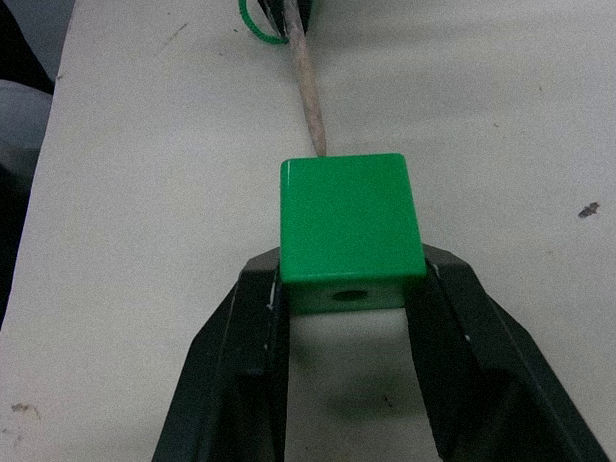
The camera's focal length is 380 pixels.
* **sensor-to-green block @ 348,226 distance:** 7.7cm
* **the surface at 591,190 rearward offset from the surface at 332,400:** 2.2cm
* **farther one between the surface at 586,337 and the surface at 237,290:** the surface at 586,337
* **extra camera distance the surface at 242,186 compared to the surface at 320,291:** 3.7cm
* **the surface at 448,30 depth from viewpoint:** 14.1cm
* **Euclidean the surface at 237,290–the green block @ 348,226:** 2.5cm
